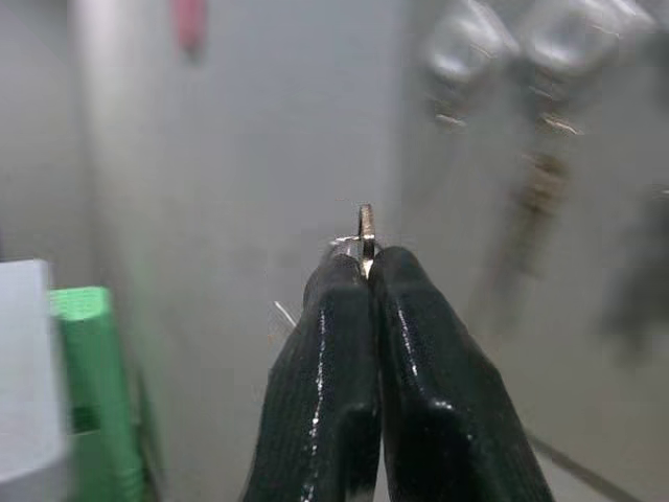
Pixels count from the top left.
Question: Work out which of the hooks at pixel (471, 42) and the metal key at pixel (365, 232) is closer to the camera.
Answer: metal key

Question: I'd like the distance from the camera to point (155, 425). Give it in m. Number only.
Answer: 1.026

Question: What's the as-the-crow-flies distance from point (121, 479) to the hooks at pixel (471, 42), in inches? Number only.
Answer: 47.5

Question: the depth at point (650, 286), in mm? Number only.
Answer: 166

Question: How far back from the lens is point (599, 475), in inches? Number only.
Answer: 7.6

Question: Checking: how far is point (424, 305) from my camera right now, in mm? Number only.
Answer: 70

